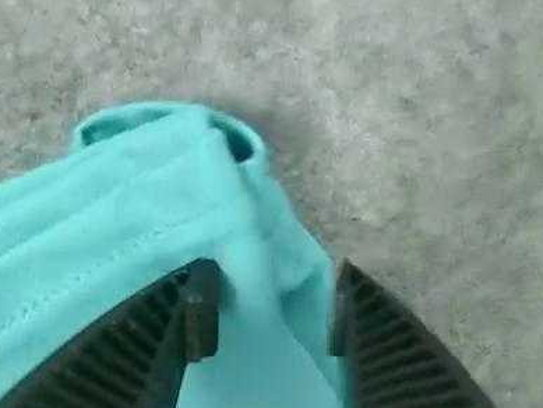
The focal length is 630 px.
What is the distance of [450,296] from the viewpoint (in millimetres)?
169

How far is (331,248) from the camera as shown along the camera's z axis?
0.160 meters

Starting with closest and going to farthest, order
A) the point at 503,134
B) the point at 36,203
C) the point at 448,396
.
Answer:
the point at 448,396 < the point at 36,203 < the point at 503,134

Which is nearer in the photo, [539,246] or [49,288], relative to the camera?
[49,288]

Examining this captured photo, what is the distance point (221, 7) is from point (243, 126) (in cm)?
2.8

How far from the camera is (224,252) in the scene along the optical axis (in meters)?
0.135

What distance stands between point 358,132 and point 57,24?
0.242 ft

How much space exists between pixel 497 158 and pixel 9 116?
0.391 ft

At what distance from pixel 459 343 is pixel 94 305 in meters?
0.098

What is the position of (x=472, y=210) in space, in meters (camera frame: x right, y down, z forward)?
(0.052, 0.002, 0.165)

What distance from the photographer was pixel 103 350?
0.335 feet

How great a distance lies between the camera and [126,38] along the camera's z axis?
13.9 cm

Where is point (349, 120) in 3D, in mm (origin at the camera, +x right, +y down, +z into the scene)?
(19, -20, 153)

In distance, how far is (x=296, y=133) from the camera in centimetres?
15.1

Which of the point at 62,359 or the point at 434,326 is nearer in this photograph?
the point at 62,359

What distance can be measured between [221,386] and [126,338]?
0.043 m

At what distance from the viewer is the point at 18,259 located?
13.3cm

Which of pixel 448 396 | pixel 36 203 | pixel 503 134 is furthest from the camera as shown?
pixel 503 134

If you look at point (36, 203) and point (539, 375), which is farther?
point (539, 375)

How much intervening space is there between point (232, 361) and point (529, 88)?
10.0cm

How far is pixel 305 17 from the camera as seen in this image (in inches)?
5.74

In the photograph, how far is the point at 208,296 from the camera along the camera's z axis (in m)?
0.122

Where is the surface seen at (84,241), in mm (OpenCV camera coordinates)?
(-40, 8, 134)
